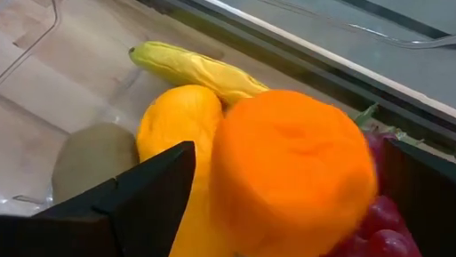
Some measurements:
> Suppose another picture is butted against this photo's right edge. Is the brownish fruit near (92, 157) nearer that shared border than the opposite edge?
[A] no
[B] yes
A
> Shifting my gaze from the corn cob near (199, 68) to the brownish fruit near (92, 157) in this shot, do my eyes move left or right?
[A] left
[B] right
A
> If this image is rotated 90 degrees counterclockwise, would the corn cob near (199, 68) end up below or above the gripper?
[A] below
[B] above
A
